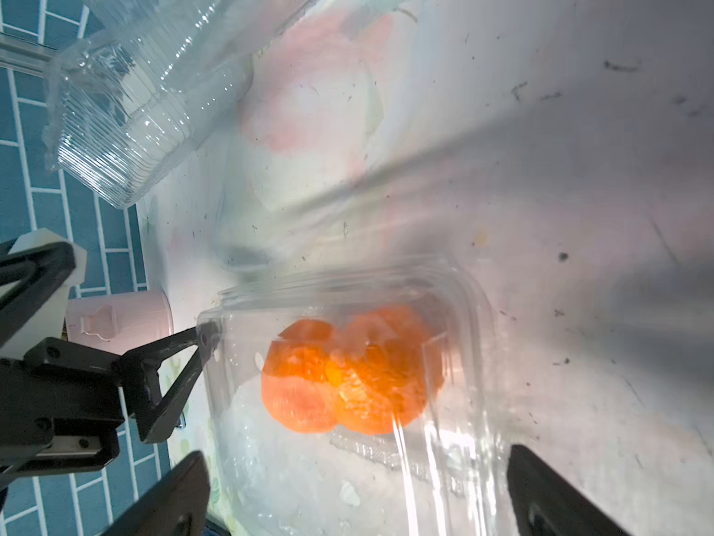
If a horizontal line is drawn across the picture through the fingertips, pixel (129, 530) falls below it.
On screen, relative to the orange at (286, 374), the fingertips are lower.
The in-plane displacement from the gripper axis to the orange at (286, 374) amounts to 3 centimeters to the left and 3 centimeters down.
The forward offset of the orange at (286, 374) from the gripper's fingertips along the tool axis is 7 centimeters.
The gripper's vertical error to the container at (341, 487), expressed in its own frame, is 14 centimeters down.
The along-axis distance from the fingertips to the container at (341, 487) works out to 8 centimeters.
